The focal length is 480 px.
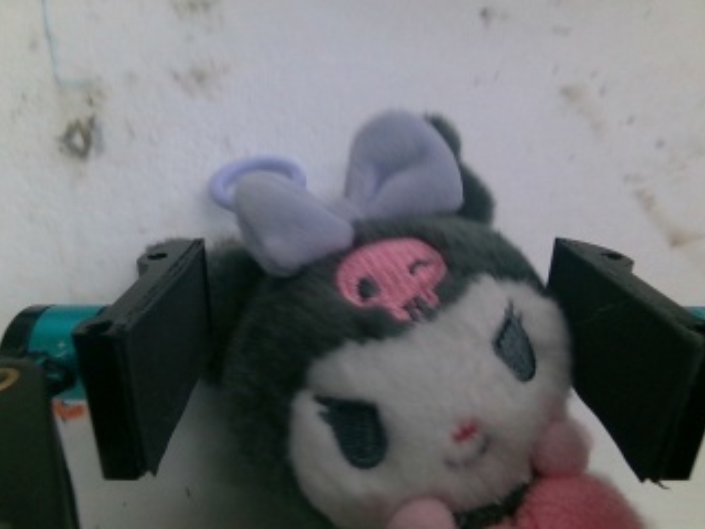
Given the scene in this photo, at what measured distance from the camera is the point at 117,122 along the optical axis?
149 millimetres

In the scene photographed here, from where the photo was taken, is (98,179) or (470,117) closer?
(98,179)

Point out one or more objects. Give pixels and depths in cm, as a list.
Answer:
- lilac bow (353, 192): 10.3 cm
- plush toy (397, 386): 7.1 cm

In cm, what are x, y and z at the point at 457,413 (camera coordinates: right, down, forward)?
(1.5, 2.2, 7.0)

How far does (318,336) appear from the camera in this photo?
0.245ft

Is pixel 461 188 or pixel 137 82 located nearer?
pixel 461 188

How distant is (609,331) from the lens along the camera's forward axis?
0.276 feet

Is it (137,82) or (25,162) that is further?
(137,82)

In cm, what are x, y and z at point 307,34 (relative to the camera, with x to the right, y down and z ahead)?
(-1.7, -8.8, 18.3)

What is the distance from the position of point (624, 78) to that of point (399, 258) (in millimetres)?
181

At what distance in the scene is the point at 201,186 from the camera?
0.472 feet

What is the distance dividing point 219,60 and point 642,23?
0.638 feet

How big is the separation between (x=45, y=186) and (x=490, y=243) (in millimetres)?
125

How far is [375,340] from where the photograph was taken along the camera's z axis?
73mm

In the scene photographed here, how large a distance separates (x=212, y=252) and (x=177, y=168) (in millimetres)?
37

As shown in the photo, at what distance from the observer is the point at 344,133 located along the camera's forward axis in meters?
0.163

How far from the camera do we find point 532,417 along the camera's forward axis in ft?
0.243

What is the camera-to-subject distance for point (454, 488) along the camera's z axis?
7.0 cm
